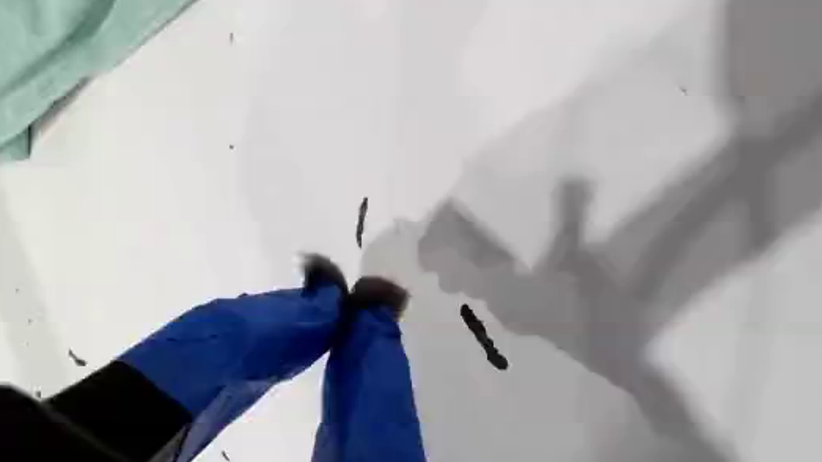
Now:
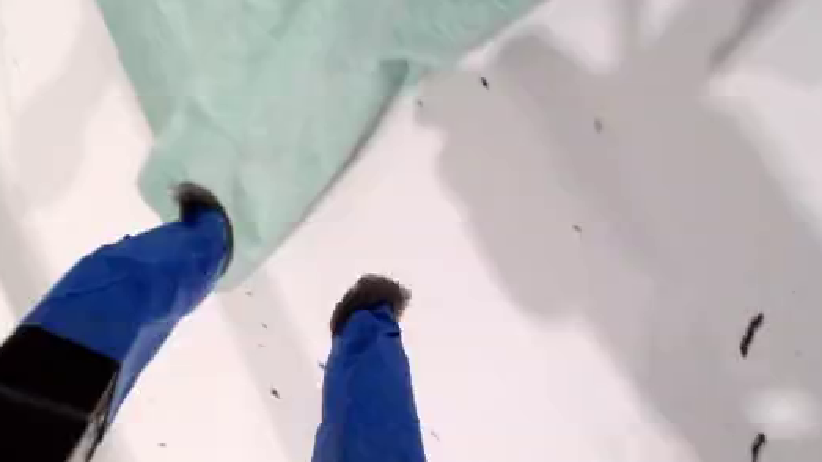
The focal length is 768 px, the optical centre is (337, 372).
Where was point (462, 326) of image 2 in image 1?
[157, 287]
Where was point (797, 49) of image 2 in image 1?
out of view
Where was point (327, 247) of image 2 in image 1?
[57, 228]
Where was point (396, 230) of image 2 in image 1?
[103, 198]
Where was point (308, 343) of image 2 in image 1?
[50, 333]
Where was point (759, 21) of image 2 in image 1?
out of view
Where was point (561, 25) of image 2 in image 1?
out of view
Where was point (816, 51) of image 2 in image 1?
out of view
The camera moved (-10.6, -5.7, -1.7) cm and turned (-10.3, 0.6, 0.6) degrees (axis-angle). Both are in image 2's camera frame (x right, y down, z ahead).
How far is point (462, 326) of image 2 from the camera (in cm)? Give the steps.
In image 1: (157, 287)
Lens distortion: small
Without the rotation = (157, 287) rotated by (10.3, -0.6, -0.6) degrees = (140, 144)
Disparity in x = 140 - 462 = -322 px
Pixels from centre = 140 - 337 = -197 px
Depth = (focal length * move right - pixels from centre * move ahead) / disparity = (768 * (-10.6) - (-197) * (-1.7)) / (-322) = (-8140.8 - 334.9) / (-322) = -8475.7 / (-322) = 26.3 cm
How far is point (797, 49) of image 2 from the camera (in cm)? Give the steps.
In image 1: out of view, so can't triangulate
Estimated depth ~ 18.5 cm
